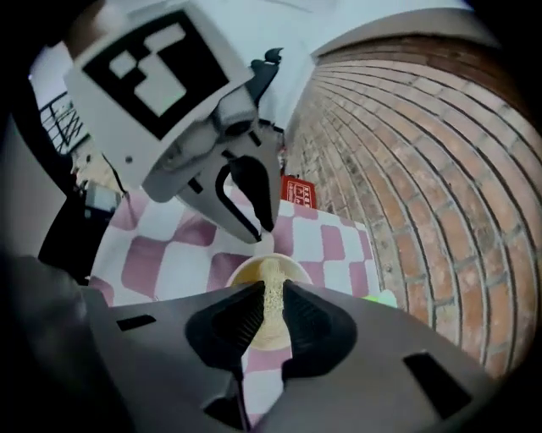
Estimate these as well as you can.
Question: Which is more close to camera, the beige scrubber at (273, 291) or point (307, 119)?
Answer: The beige scrubber at (273, 291) is nearer the lens.

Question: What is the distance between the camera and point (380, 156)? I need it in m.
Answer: It's roughly 0.332 m from the lens.

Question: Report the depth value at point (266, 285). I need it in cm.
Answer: It's roughly 10.9 cm from the lens.

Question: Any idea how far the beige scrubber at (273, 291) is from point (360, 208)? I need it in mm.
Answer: Straight line: 431 mm.

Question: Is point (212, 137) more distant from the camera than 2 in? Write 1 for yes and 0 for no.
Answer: 1

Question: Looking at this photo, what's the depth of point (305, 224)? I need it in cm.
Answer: That's 27.2 cm.

